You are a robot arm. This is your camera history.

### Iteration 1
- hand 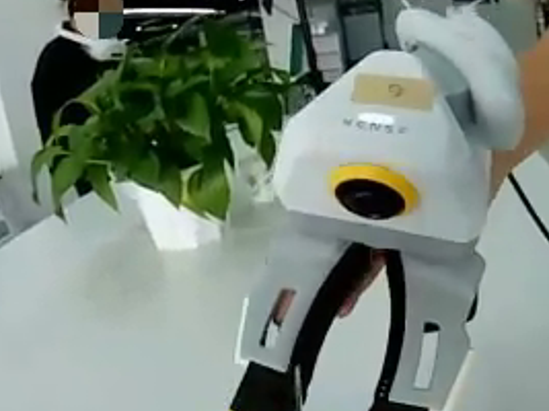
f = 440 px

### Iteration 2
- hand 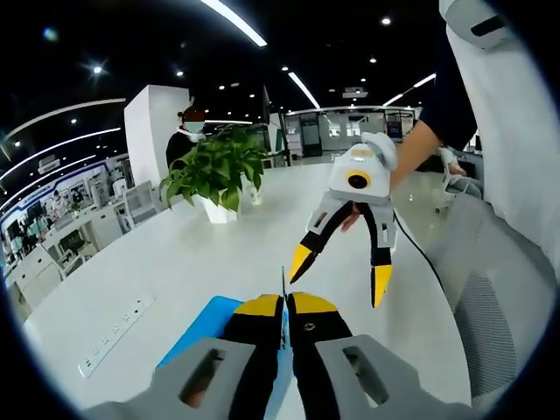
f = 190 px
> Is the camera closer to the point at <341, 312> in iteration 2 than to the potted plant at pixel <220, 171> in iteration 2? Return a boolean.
True

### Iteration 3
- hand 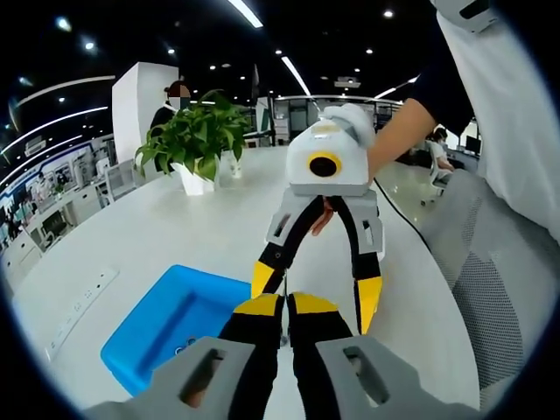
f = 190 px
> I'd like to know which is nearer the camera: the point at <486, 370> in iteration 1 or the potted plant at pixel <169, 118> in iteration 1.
The nearer one is the point at <486, 370> in iteration 1.
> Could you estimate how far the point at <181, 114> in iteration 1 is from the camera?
Roughly 514 mm from the viewpoint.
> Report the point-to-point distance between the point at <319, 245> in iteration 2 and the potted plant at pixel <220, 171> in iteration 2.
About 382 mm, straight-line.
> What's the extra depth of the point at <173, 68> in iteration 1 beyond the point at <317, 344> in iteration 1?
Just about 409 mm.
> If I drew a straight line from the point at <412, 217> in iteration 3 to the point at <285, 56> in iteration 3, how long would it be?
Just about 3922 mm.
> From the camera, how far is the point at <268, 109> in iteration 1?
It's roughly 581 mm from the lens.
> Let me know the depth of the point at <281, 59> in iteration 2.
Estimated at 2722 mm.
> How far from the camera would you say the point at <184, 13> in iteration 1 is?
Approximately 5191 mm.
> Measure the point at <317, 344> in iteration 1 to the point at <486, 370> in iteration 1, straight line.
Estimated: 221 mm.
